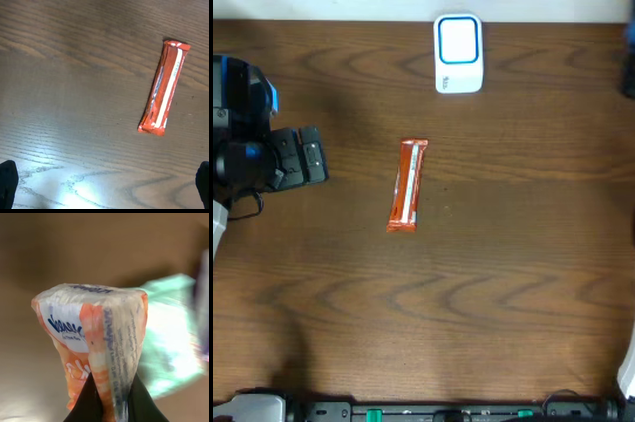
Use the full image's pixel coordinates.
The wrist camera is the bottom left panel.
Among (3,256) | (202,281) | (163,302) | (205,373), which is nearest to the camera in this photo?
(3,256)

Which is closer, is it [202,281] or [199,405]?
[202,281]

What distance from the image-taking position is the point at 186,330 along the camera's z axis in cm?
21.4

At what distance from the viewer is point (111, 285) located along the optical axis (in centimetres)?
21.4

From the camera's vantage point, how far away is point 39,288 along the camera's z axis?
7.36 inches

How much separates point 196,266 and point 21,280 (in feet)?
0.726

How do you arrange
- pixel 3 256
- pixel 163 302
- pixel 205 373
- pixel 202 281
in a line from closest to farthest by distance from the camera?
pixel 3 256 < pixel 163 302 < pixel 202 281 < pixel 205 373

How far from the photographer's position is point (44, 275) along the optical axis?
0.617ft

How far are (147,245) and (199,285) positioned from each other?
0.093 metres

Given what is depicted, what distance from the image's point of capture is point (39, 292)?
18.7 centimetres

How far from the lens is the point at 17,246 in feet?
0.583

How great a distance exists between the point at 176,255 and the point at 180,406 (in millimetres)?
205

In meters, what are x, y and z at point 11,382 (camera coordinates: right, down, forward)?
(-0.089, 0.061, 0.183)

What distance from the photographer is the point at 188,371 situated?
0.220m

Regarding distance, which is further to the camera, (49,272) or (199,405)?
(199,405)

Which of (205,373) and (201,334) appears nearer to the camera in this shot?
(201,334)

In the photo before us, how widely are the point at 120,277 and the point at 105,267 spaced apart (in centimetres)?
2.1

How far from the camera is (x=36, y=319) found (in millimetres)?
188

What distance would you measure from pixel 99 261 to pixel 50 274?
54mm

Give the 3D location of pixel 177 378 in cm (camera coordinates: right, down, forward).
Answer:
(8.4, 6.9, 21.7)

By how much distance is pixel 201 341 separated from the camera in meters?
0.220

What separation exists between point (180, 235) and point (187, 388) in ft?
0.682

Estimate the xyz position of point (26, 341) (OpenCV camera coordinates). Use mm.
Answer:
(-75, 24, 186)
